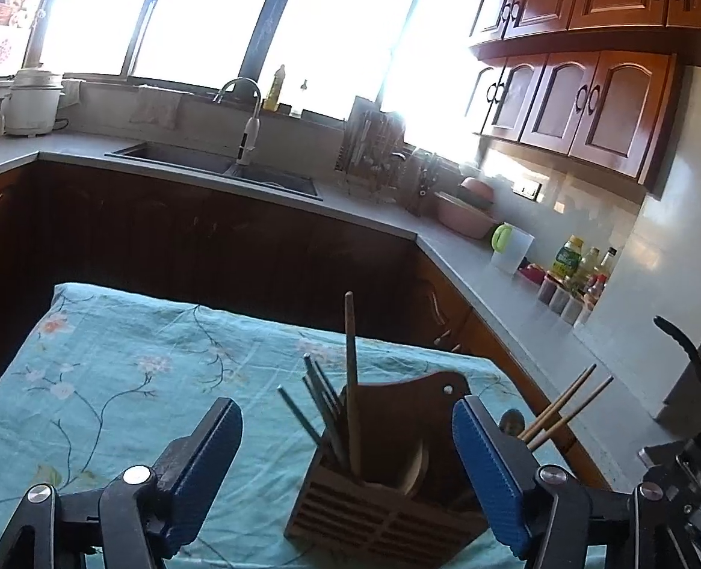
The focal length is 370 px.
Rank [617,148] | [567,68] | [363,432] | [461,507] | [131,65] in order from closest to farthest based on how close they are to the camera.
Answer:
[461,507] < [363,432] < [617,148] < [567,68] < [131,65]

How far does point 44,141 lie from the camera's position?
40.23 inches

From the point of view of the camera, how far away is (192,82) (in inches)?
60.80

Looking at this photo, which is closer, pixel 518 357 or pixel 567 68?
pixel 518 357

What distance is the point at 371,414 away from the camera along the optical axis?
0.271 m

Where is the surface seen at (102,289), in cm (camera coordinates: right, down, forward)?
(-38.0, 0.3, 48.0)

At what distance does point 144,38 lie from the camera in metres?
1.374

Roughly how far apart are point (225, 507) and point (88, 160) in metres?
1.198

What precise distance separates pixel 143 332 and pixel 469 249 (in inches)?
48.33

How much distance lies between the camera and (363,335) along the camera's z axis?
4.691ft

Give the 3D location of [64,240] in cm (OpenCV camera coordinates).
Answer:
(-103.6, -17.6, 105.0)

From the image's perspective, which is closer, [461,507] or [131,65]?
[461,507]

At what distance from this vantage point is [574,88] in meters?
0.955

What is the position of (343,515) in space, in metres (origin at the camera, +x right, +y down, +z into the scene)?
(-0.005, 0.173, 0.241)

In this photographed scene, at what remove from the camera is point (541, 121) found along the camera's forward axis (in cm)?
112.7

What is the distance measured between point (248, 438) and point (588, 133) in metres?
1.165

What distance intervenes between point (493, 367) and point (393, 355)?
23.4 cm

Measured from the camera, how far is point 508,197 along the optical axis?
168.0cm

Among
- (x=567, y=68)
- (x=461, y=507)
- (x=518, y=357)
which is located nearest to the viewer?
(x=461, y=507)

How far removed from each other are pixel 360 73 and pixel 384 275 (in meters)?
1.094

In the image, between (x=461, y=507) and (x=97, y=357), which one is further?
(x=97, y=357)

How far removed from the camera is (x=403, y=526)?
234 mm

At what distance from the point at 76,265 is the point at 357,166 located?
3.925 ft
